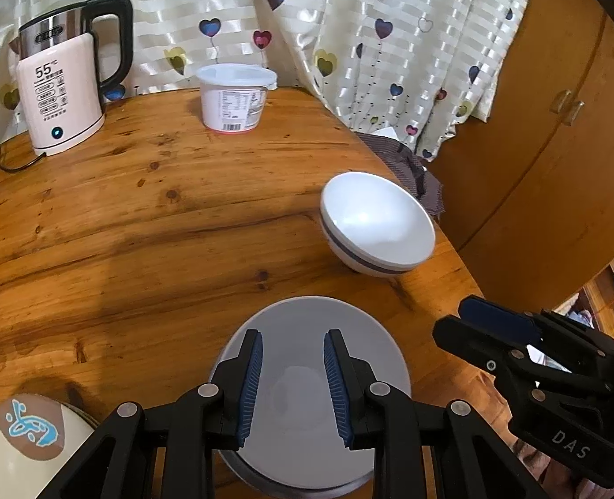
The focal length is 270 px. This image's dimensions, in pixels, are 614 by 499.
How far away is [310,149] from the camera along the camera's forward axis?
1.266 feet

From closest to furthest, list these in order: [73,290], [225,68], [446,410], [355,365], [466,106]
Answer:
[446,410] → [355,365] → [73,290] → [225,68] → [466,106]

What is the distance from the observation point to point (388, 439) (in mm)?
56

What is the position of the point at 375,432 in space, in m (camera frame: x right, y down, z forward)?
(0.020, 0.051, 0.062)

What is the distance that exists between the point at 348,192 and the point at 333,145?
193 mm

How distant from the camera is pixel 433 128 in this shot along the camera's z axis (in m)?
0.800

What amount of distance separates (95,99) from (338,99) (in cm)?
57.9

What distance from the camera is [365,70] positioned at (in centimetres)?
66.1

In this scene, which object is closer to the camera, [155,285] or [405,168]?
[155,285]

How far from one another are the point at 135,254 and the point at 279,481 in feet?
0.710

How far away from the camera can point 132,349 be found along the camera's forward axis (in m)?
0.165

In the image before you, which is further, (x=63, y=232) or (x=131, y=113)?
(x=131, y=113)

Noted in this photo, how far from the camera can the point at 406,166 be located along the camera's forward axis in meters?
0.741

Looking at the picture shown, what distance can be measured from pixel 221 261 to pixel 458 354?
0.652 ft

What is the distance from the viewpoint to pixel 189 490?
0.036 metres

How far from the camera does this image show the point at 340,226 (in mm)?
251

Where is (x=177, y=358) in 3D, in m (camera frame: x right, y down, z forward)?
(-0.096, 0.080, 0.172)

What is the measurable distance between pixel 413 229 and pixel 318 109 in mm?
375

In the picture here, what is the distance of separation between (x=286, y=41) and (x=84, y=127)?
0.413m

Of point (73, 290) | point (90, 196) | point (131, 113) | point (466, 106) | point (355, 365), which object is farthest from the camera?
point (466, 106)

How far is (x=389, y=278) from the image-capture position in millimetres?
270

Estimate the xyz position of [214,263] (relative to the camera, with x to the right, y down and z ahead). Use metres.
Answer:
(-0.082, 0.012, 0.230)

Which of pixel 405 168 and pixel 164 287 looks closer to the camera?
pixel 164 287
